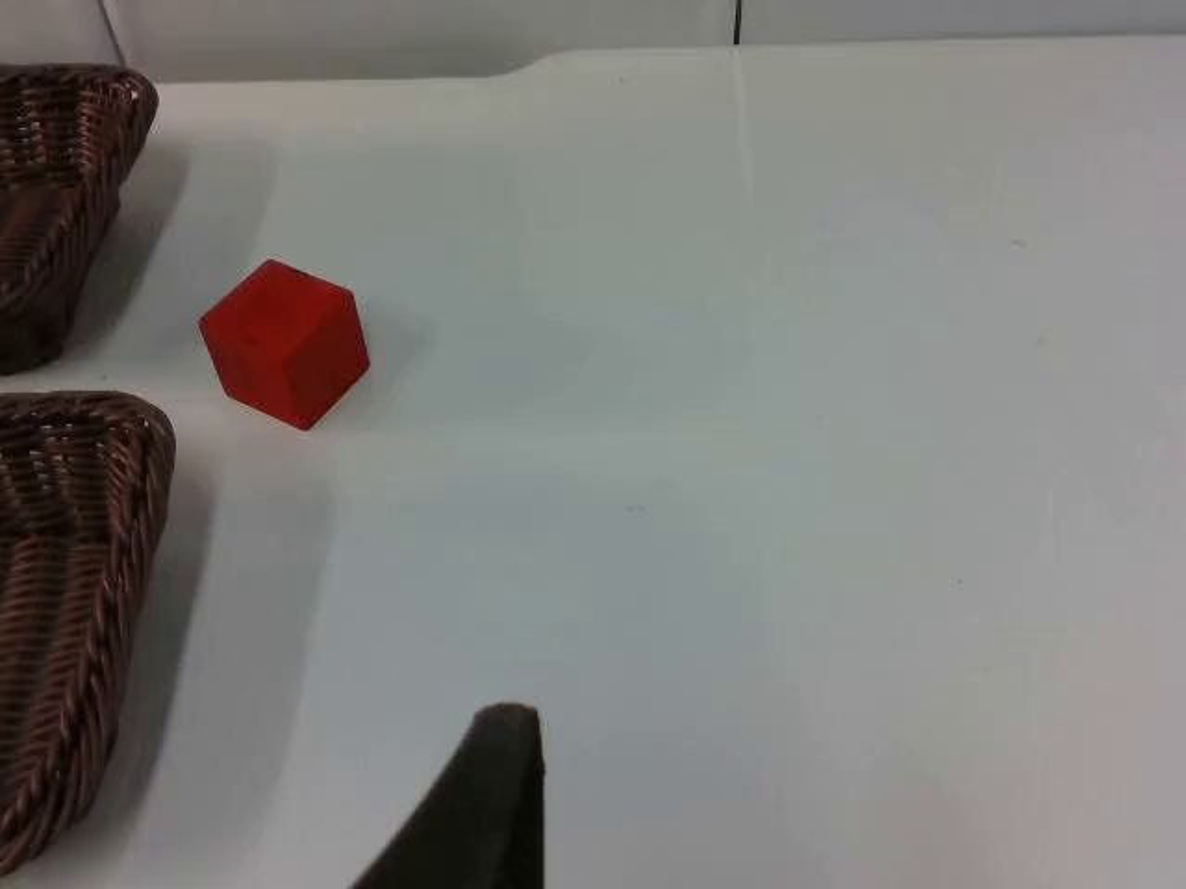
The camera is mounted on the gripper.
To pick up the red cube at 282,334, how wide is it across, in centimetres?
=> 7 centimetres wide.
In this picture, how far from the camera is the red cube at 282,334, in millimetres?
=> 499 millimetres from the camera.
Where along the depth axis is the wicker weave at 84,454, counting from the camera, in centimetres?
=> It's 46 centimetres away.
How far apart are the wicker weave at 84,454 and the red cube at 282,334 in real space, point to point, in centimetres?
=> It comes to 10 centimetres.
